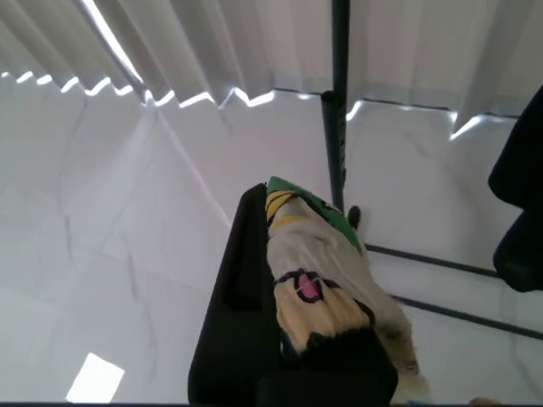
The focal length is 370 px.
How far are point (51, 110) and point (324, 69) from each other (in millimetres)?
1371

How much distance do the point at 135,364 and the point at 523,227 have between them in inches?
42.54

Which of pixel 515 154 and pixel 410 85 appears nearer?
pixel 515 154

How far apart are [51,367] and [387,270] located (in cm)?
113.6

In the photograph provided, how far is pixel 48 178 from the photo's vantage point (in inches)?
61.49

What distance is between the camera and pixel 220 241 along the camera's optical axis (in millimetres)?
1289

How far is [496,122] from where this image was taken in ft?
4.334

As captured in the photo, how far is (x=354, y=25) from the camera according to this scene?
1137mm

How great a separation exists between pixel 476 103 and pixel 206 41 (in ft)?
3.146

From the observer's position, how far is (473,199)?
122.1cm

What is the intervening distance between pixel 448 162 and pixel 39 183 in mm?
1655

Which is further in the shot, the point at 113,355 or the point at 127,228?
the point at 127,228

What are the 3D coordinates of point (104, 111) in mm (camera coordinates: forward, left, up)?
(1694, 802, 443)

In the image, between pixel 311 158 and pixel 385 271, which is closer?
pixel 385 271

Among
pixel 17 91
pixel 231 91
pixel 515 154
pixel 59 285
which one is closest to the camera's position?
pixel 515 154

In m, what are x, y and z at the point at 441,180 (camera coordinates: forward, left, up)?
(1.268, -0.557, 0.076)

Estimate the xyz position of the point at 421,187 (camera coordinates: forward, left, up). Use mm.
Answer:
(1270, -492, 54)

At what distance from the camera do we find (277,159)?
1.412m

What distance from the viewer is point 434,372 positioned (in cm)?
101.7

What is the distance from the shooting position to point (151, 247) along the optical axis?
51.99 inches

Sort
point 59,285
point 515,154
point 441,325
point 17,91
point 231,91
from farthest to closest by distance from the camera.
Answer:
1. point 17,91
2. point 231,91
3. point 59,285
4. point 441,325
5. point 515,154

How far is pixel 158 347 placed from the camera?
1135 millimetres

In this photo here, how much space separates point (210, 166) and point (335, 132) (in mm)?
923
